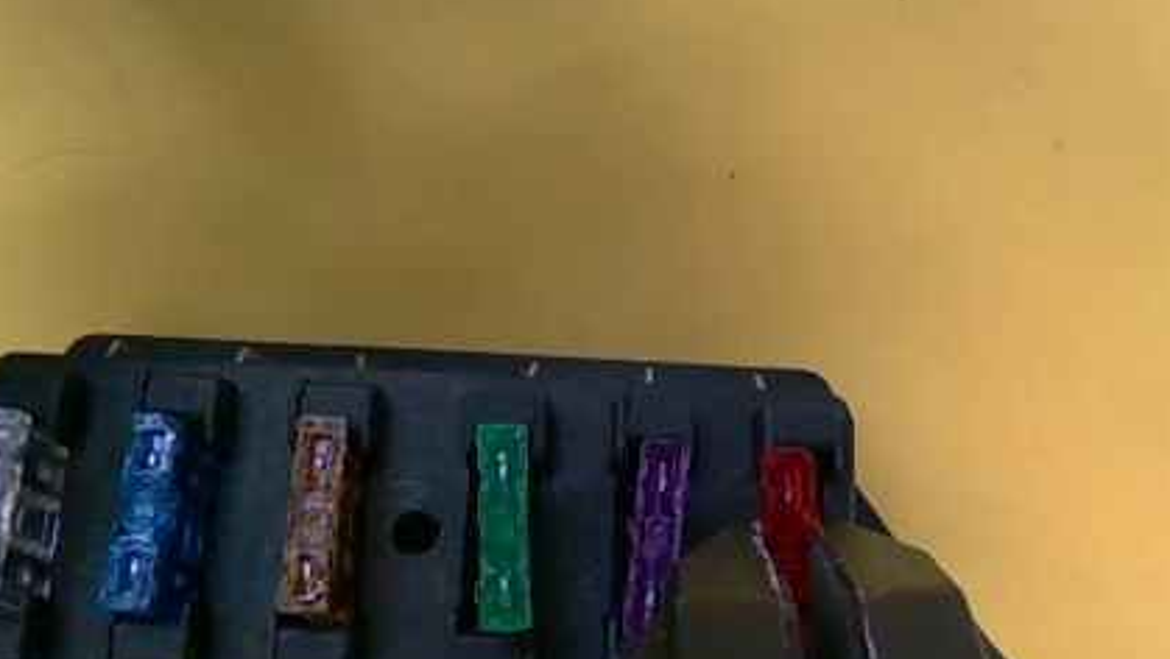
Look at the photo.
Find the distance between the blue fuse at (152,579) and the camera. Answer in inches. 4.2 in
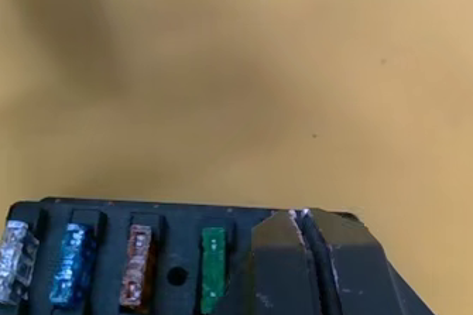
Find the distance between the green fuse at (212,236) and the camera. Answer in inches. 5.5 in
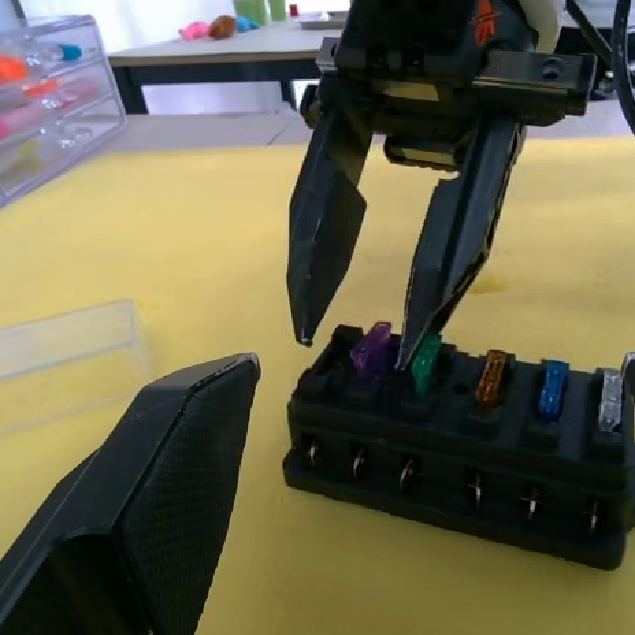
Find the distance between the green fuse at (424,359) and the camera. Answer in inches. 6.1 in
